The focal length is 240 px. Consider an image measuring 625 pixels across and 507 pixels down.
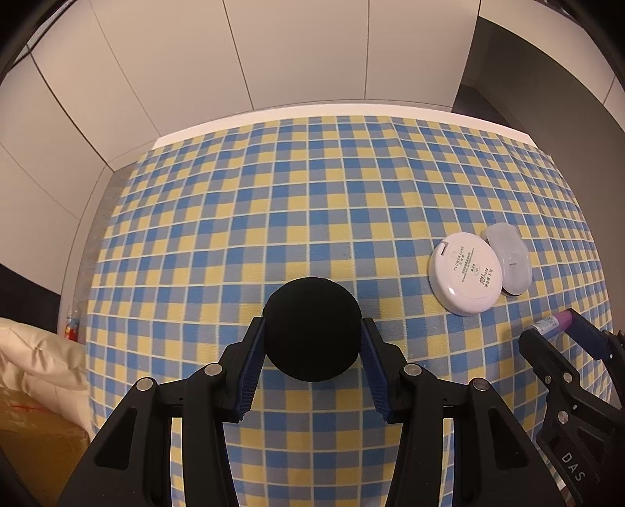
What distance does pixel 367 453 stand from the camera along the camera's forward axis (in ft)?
0.35

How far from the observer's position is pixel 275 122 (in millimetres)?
217

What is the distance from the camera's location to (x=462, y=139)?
19.8 centimetres

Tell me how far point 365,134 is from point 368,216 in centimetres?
9.8

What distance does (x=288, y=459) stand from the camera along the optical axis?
10.9 cm

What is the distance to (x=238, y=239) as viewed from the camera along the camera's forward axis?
16.7 cm

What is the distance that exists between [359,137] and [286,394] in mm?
217

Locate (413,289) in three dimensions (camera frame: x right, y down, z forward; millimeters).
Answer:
(66, 16, 144)

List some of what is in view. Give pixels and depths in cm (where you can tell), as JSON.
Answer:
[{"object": "cream cushion", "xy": [35, 359]}, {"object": "round black puff", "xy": [311, 328], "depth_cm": 11.2}]

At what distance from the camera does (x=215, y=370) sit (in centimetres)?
7.4

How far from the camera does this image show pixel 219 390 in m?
0.07

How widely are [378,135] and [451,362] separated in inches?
7.96

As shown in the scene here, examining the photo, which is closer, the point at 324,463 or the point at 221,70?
the point at 324,463

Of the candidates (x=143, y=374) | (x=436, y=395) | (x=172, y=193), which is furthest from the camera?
(x=172, y=193)

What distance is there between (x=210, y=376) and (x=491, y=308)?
0.17 m

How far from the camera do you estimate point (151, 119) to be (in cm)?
74.4

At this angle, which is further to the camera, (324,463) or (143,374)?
(143,374)

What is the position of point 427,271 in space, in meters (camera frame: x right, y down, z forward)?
(0.078, 0.004, 0.148)
